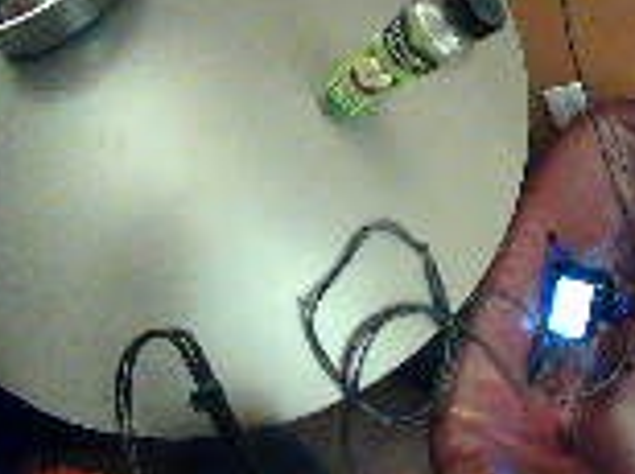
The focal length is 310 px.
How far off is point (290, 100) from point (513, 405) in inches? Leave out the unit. 18.6
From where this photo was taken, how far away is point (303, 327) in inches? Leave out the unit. 11.2
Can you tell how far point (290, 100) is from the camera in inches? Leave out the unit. 11.9
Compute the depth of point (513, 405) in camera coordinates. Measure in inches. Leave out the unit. 13.1
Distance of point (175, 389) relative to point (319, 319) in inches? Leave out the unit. 5.7
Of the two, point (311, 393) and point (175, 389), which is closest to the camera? point (175, 389)
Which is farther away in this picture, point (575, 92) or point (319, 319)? point (575, 92)
